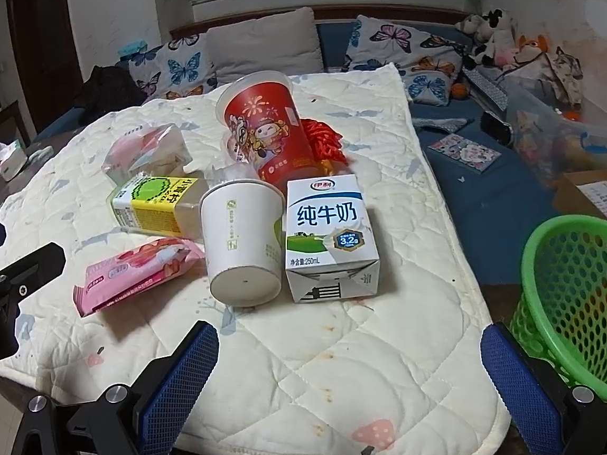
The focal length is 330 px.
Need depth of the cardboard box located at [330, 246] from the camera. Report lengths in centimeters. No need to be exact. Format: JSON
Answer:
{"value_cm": 23}
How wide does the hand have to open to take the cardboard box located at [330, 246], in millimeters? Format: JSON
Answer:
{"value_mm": 62}
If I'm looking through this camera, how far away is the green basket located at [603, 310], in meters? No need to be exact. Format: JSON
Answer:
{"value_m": 0.39}
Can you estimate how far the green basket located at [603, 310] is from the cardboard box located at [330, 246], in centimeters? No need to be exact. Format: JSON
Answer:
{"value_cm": 46}
